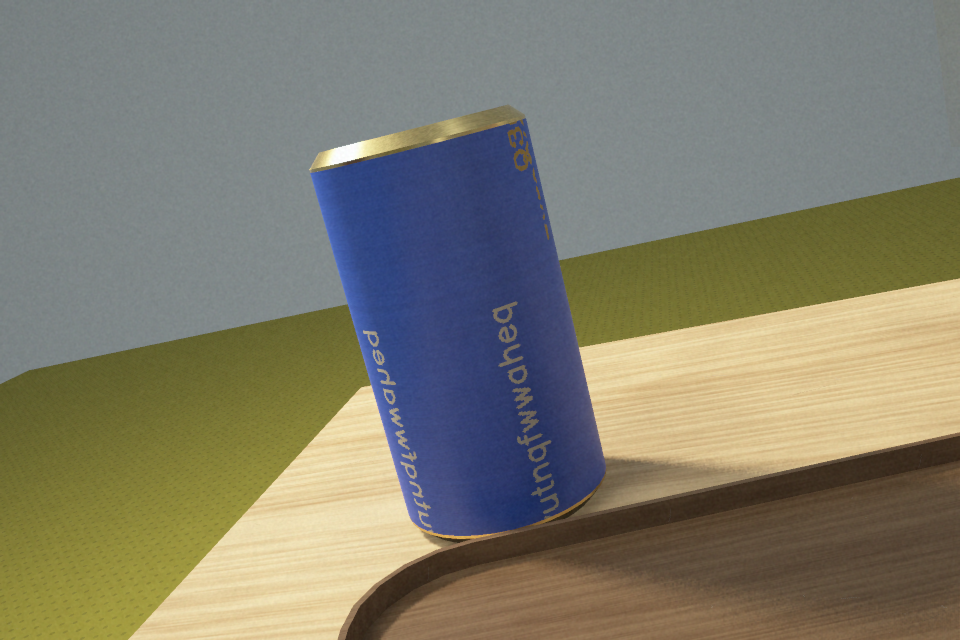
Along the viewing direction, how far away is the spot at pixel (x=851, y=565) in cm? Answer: 20.3 centimetres
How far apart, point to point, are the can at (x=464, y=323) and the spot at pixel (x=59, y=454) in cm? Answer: 364.0 centimetres
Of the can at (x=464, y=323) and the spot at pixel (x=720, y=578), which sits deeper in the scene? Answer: the can at (x=464, y=323)
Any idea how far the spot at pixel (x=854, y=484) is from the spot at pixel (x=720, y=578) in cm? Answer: 5.4 centimetres
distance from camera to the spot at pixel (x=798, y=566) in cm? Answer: 20.8 centimetres
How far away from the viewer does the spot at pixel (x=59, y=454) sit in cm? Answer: 345.3 centimetres
